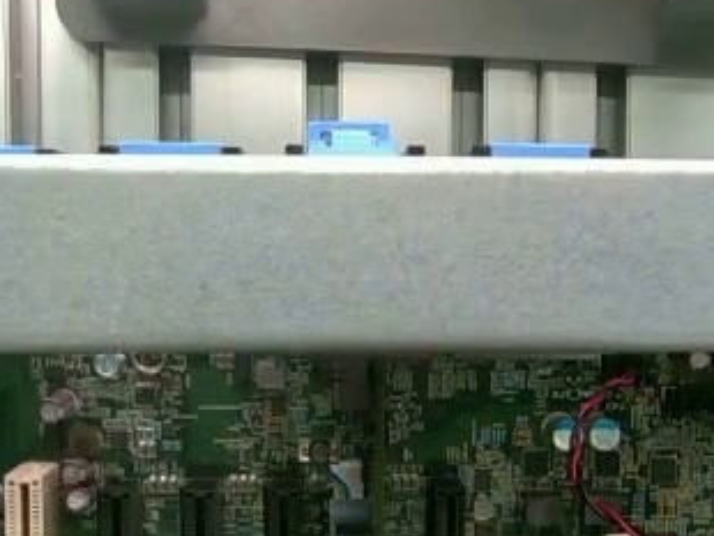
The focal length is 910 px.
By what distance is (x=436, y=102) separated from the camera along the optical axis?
0.823ft

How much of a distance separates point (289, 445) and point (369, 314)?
15.7 cm

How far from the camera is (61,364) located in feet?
0.741

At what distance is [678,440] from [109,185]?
19.4 cm

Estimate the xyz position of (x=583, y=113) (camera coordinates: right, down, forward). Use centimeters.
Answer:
(6.3, -4.2, 25.3)

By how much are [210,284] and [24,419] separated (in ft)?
0.552

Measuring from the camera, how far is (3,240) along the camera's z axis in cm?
7.7

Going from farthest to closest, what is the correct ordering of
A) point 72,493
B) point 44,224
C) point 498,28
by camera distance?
point 498,28
point 72,493
point 44,224

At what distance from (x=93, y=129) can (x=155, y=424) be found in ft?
0.268

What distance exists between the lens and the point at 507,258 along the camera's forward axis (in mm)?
79

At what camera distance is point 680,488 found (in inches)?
9.14

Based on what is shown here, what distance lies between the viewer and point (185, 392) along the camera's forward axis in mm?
228

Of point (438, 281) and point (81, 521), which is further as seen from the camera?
point (81, 521)

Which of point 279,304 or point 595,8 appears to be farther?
point 595,8

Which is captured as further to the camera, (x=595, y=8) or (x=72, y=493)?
(x=595, y=8)

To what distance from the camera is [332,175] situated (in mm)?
78

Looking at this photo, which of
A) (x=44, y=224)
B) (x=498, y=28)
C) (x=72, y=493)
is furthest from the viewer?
(x=498, y=28)

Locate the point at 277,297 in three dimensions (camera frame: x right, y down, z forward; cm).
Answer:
(-0.7, 0.3, 7.8)

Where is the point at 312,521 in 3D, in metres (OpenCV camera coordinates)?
(-0.012, 0.065, 0.229)

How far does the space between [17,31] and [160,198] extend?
193 millimetres

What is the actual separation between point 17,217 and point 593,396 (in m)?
0.179

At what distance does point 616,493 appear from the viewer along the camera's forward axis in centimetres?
23.1

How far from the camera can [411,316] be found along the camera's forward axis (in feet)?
0.256
